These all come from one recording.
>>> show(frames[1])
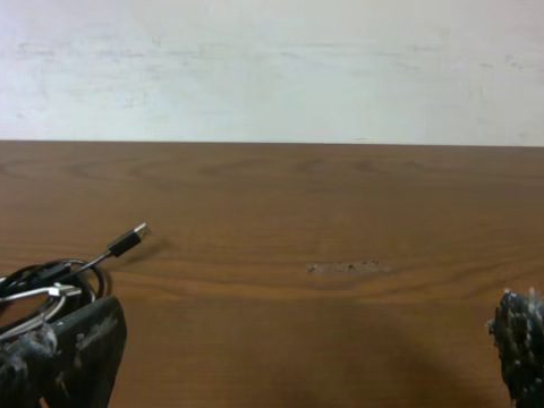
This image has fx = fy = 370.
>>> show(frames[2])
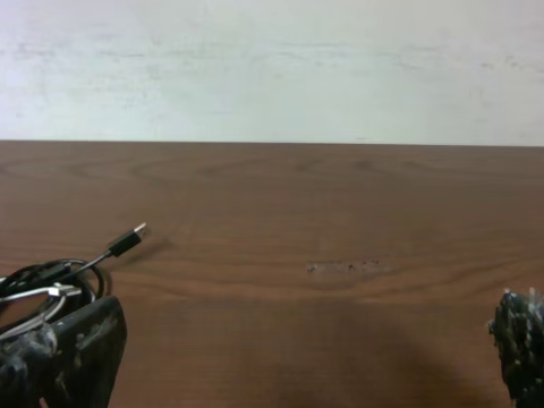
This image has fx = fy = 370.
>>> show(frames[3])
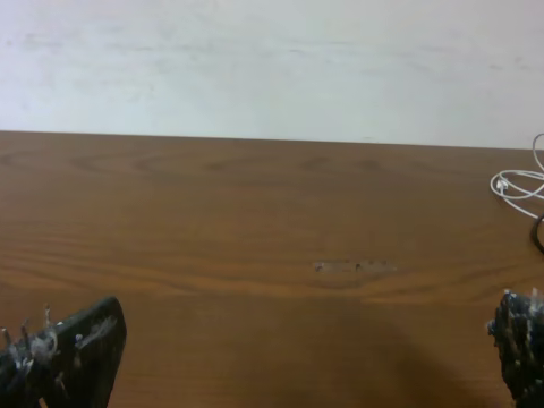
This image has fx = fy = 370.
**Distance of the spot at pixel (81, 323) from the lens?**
8.4 centimeters

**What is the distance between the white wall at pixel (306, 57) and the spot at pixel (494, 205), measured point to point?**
33.4 centimeters

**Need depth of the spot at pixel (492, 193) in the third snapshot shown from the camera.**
46.3 centimeters

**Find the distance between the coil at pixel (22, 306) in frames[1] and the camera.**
33.1 centimeters

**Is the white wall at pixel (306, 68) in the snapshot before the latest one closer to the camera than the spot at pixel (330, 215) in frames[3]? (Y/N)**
N

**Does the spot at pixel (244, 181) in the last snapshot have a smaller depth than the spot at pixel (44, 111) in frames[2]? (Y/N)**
Y

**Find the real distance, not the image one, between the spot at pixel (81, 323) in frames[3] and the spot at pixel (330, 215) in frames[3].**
36.0 centimeters

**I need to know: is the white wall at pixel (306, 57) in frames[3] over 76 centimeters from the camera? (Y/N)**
N

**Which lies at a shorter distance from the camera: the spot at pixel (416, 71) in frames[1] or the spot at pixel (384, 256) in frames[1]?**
The spot at pixel (384, 256) in frames[1]

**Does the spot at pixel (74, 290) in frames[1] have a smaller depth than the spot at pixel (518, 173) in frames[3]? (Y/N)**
Y

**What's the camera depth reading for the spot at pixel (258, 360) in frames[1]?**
27.4 centimeters

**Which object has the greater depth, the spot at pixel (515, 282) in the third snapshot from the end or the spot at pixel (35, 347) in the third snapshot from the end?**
The spot at pixel (515, 282) in the third snapshot from the end

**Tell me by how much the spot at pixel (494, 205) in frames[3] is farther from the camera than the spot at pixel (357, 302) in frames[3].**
12.1 centimeters

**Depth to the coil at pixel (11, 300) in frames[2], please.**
32.8 centimeters

